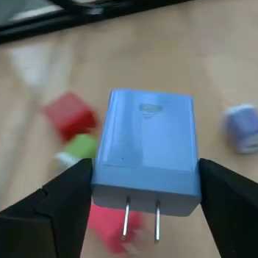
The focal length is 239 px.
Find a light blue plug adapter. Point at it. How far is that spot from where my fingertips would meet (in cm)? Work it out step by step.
Where the fingertips would meet: at (143, 166), depth ≈ 10.9 cm
Light blue plug adapter: at (149, 152), depth ≈ 10.1 cm
Ahead = object depth - fingertip depth = 10.1 - 10.9 = -0.8 cm
Right of the fingertips ≈ 0.2 cm
Down from the fingertips ≈ -0.7 cm
Total distance = √(ahead² + right² + down²) = √((-0.8)² + 0.2² + (-0.7)²) = 1.1 cm
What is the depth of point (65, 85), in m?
0.358
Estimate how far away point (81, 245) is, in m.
0.086
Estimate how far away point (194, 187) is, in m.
0.092
